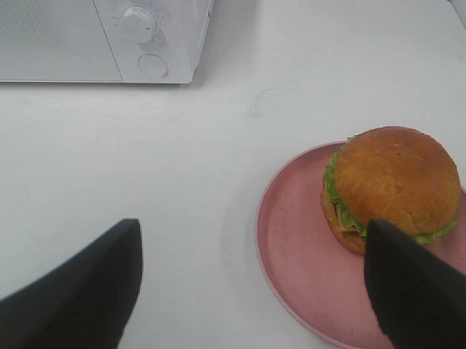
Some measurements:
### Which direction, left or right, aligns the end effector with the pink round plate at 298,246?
Going by the photo, right.

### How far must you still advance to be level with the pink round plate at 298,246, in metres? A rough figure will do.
It's 0.21 metres.

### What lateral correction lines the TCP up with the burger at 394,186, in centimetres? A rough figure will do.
Around 11 centimetres to the right.

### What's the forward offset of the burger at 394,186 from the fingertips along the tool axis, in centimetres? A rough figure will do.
Approx. 17 centimetres.

